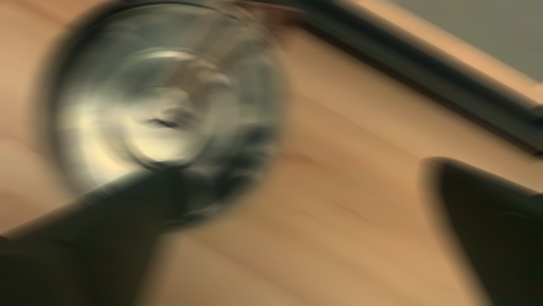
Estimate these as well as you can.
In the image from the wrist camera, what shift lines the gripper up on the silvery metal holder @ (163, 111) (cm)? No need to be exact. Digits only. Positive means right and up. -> (-4, +2)
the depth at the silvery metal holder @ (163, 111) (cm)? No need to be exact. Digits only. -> 11
